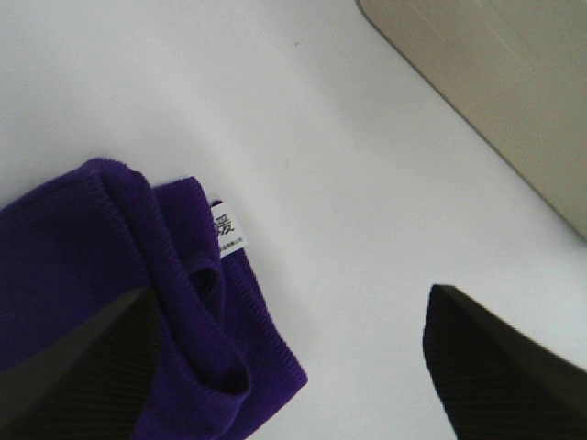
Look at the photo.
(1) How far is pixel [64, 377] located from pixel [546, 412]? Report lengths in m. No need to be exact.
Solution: Somewhere around 0.08 meters.
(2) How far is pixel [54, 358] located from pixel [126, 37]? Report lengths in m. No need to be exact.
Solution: Somewhere around 0.19 meters.
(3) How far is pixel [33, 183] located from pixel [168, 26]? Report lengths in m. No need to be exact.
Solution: Somewhere around 0.11 meters.
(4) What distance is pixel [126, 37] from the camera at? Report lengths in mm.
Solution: 229 millimeters or so.
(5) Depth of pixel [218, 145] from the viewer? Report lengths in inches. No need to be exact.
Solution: 9 inches or so.
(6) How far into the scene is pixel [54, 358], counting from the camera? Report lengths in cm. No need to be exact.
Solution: 8 centimeters, roughly.
